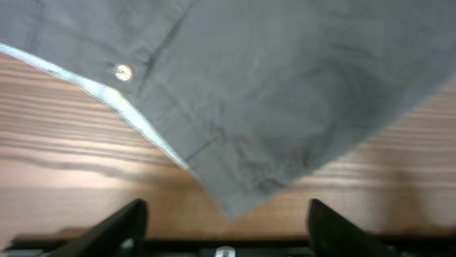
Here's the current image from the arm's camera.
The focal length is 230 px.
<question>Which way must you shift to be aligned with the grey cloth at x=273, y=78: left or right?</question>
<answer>Right, that's it.</answer>
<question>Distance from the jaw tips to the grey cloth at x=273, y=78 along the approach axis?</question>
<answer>The grey cloth at x=273, y=78: 17.7 centimetres.</answer>
